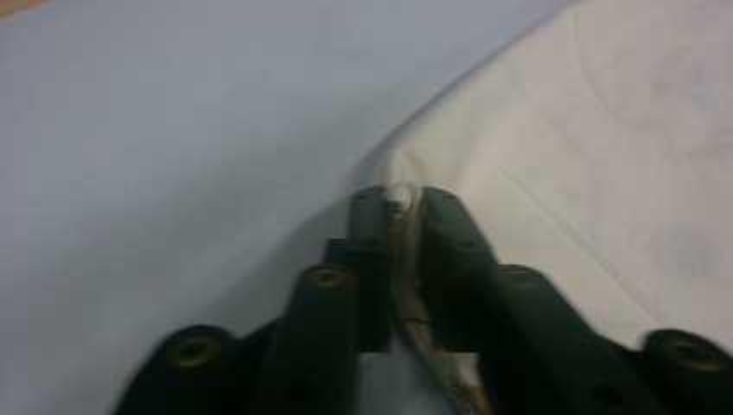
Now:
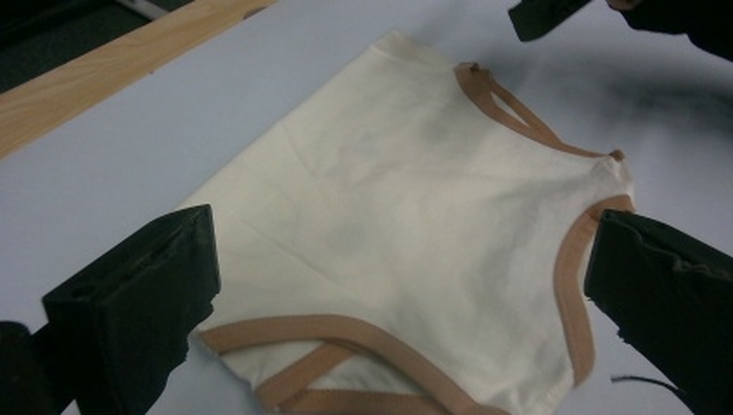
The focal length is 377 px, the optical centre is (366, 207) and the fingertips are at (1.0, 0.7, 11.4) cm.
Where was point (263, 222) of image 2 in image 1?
[542, 184]
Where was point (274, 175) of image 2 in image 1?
[553, 105]
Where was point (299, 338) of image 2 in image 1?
out of view
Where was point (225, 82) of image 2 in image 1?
out of view
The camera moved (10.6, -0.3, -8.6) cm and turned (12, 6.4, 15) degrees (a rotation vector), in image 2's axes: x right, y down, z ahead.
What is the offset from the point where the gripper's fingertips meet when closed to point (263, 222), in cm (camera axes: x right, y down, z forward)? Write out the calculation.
Match in image 1: (542, 184)
Lens distortion: small
With the camera's turn undone = (542, 184) rotated by (-12, -6.4, -15) degrees = (492, 224)
Parallax in x = 492 - 263 = 229 px
Pixels from centre = 492 - 366 = 126 px
Depth = (focal length × move right - pixels from centre × move ahead) / parallax = (377 × 10.6 - 126 × (-8.6)) / 229 = (3996.2 - (-1083.6)) / 229 = 5079.8 / 229 = 22.2 cm
Right of the camera = (x - centre x) × depth / focal length = (263 - 366) × 22.2 / 377 = -6.1 cm
Down from the camera = (y - centre y) × depth / focal length = (222 - 207) × 22.2 / 377 = 0.9 cm
Offset = (right, down, depth) - fingertips = (-6.1, 0.9, 22.2) - (1.0, 0.7, 11.4) = (-7.1, 0.2, 10.8) cm
Is that point where the fingertips would close? no
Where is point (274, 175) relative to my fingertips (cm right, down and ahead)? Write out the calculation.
Match in image 1: (553, 105)
Lens distortion: small
With the camera's turn undone = (553, 105) rotated by (-12, -6.4, -15) degrees = (477, 153)
Parallax in x = 477 - 274 = 203 px
Pixels from centre = 477 - 366 = 111 px
Depth = (focal length × move right - pixels from centre × move ahead) / parallax = (377 × 10.6 - 111 × (-8.6)) / 203 = (3996.2 - (-954.6)) / 203 = 4950.8 / 203 = 24.4 cm
Right of the camera = (x - centre x) × depth / focal length = (274 - 366) × 24.4 / 377 = -6.0 cm
Down from the camera = (y - centre y) × depth / focal length = (175 - 207) × 24.4 / 377 = -2.1 cm
Offset = (right, down, depth) - fingertips = (-6.0, -2.1, 24.4) - (1.0, 0.7, 11.4) = (-7.0, -2.8, 13.0) cm
Is that point where the fingertips would close? no
